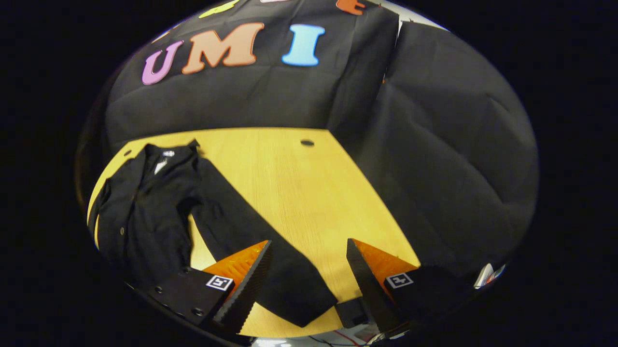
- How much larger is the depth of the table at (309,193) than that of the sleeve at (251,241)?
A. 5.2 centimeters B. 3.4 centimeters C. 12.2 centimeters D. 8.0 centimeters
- C.
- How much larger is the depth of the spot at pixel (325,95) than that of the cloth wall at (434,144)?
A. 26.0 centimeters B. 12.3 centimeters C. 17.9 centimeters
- B.
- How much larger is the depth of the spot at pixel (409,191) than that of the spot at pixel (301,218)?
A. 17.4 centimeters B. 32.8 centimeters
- B.
